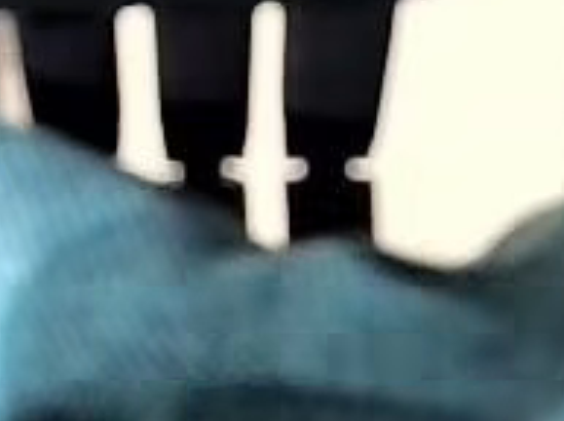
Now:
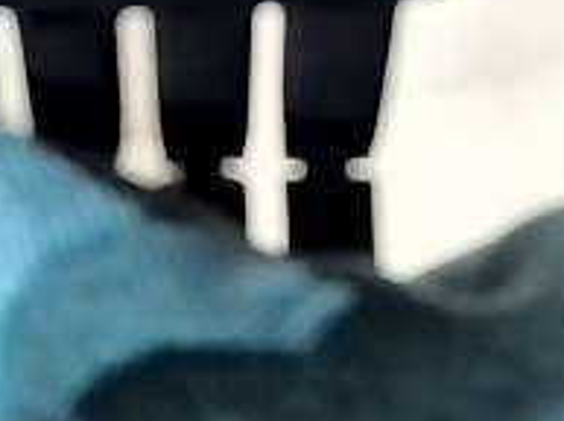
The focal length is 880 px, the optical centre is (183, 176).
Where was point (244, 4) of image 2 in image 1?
on the gripper
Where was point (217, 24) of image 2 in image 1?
on the gripper
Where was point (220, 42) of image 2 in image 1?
on the gripper
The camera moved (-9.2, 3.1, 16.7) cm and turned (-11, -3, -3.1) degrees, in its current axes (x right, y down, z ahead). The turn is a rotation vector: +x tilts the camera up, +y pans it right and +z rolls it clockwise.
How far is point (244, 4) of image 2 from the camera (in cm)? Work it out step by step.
In image 1: it moves with the camera, so can't triangulate
Depth by eye ≈ 9.1 cm
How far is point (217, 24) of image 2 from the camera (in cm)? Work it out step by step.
In image 1: it moves with the camera, so can't triangulate
Depth by eye ≈ 11.0 cm
